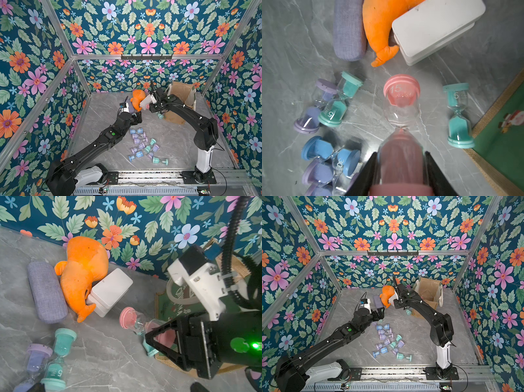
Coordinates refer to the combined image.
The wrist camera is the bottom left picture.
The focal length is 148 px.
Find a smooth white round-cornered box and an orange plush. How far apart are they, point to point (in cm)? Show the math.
Smooth white round-cornered box: at (110, 290), depth ≈ 39.0 cm
Orange plush: at (82, 274), depth ≈ 36.1 cm
Offset in the image plane ≈ 7.3 cm
Depth offset = 39.0 - 36.1 = 2.9 cm
Straight-line distance = √(offset in the image plane² + depth offset²) = √(7.3² + 2.9²) = 7.9 cm
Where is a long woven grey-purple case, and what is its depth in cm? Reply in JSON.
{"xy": [47, 292], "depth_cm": 32.1}
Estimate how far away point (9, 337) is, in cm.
28.1
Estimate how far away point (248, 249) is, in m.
0.59
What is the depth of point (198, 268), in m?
0.18
